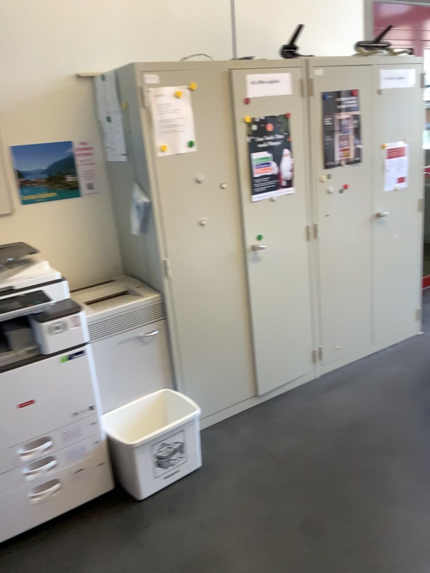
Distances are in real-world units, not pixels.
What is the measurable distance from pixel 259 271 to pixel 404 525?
1.39 metres

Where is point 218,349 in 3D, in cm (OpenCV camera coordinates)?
(2, 34, 281)

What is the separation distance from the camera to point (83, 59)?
2.59 metres

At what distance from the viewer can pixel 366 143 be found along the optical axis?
3.08 m

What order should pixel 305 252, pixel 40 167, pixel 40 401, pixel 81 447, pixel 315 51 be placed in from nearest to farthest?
pixel 40 401 → pixel 81 447 → pixel 40 167 → pixel 305 252 → pixel 315 51

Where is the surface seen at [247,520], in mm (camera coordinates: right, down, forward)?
(137, 978, 2164)

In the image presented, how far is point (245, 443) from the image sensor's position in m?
2.70

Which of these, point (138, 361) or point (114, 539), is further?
point (138, 361)

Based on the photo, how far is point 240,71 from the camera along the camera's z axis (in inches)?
98.3

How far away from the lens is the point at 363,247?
3.27 metres

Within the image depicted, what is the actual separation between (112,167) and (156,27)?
0.81m

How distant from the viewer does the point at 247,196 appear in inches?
106

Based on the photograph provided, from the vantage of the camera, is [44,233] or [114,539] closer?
[114,539]

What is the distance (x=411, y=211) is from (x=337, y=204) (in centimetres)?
70

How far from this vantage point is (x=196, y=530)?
7.02ft

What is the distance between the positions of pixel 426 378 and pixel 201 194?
181 cm

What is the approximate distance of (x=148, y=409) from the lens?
2.62m

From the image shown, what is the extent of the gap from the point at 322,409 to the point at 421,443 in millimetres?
574

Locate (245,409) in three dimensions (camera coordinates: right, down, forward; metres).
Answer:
(0.18, 0.71, 2.98)

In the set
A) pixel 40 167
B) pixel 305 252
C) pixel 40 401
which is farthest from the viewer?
pixel 305 252

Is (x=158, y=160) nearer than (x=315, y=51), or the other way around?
(x=158, y=160)

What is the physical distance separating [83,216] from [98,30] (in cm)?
96

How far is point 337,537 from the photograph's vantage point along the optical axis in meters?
2.03
